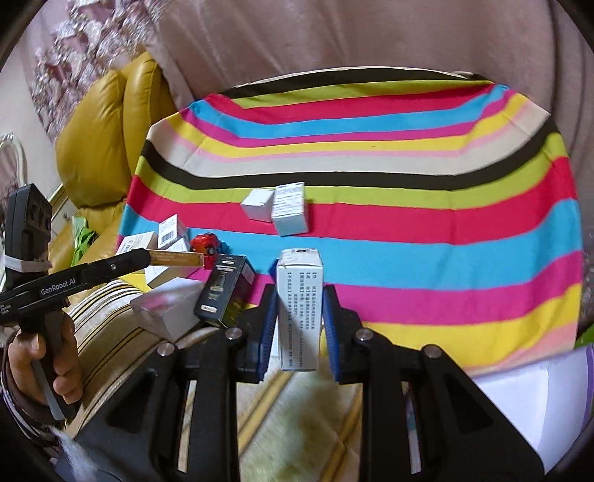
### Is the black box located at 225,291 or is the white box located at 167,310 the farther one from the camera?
black box

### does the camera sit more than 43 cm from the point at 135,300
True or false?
False.

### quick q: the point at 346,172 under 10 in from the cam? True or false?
False.

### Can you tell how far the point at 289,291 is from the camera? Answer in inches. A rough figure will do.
4

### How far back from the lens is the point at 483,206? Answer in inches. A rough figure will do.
10

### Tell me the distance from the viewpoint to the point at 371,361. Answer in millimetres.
63

